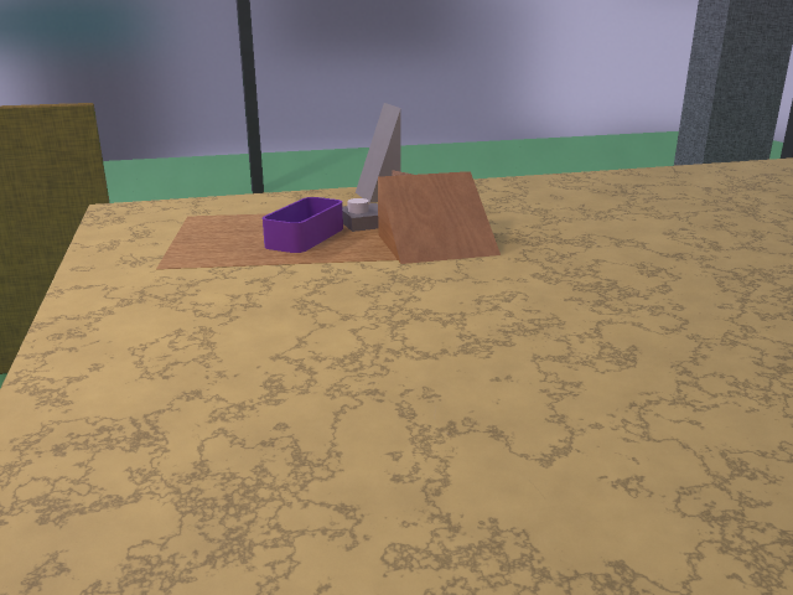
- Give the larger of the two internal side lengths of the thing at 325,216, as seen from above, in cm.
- 13 centimeters.
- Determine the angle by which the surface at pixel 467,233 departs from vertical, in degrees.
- 56 deg.
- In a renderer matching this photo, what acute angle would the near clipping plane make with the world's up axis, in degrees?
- 23 deg.
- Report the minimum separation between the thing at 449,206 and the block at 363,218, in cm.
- 3 centimeters.
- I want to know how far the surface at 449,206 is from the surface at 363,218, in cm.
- 14 centimeters.
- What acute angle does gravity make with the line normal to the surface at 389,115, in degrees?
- 70 deg.
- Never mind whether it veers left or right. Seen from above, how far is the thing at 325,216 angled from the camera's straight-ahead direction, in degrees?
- 24 deg.
